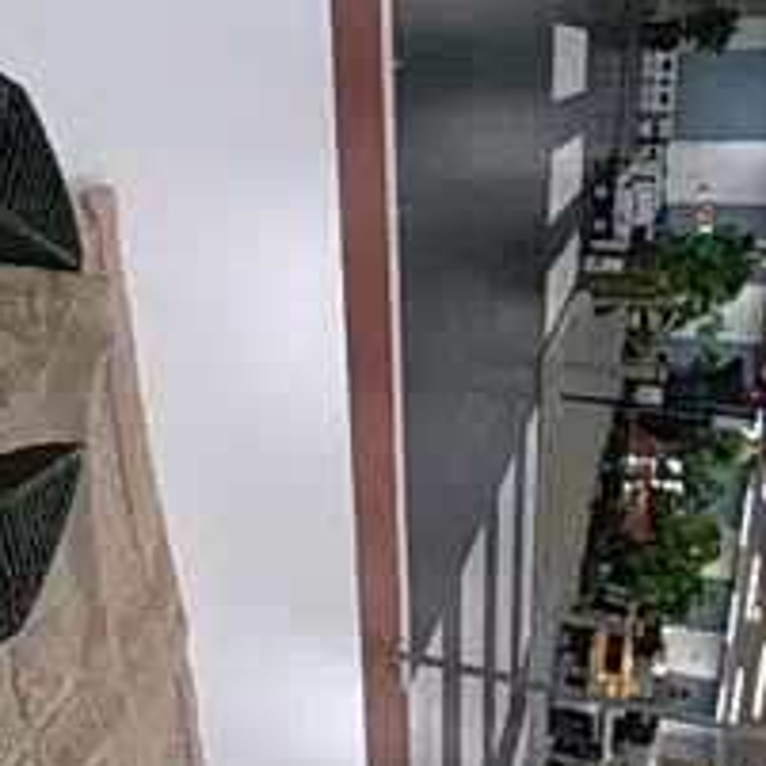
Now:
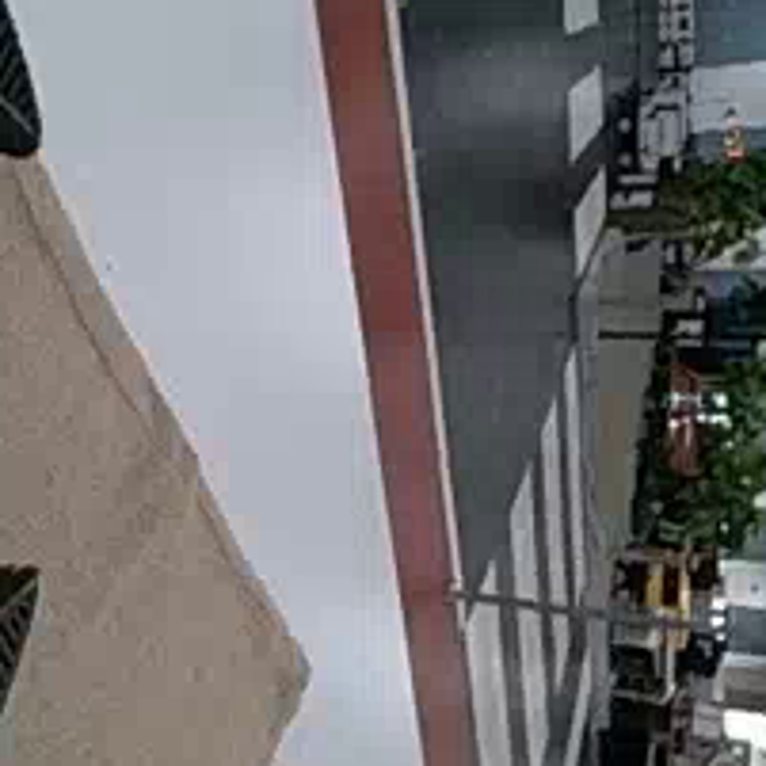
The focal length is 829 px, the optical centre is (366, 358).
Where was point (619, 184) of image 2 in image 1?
[591, 249]
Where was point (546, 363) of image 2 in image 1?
[509, 422]
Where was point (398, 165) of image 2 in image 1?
[381, 220]
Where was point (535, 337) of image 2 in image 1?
[500, 395]
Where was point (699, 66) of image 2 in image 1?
[676, 140]
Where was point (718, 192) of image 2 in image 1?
[685, 265]
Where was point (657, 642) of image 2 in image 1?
[596, 707]
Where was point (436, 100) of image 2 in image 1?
[423, 158]
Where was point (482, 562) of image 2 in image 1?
[430, 622]
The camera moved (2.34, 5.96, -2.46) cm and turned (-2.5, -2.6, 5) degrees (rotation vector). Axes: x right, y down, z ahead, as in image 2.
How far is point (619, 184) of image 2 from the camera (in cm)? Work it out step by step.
Same point in image 1: (591, 249)
Lens distortion: small
With the camera's turn undone = (591, 249) rotated by (2.5, 2.6, -5) degrees = (621, 189)
Parallax in y = 189 - 184 = 5 px, too small to triangulate
Depth ~ 885.3 cm
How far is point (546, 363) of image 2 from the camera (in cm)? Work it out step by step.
Same point in image 1: (509, 422)
Lens distortion: small
With the camera's turn undone = (509, 422) rotated by (2.5, 2.6, -5) degrees = (551, 372)
Parallax in y = 372 - 363 = 9 px, too small to triangulate
Depth ~ 558.9 cm
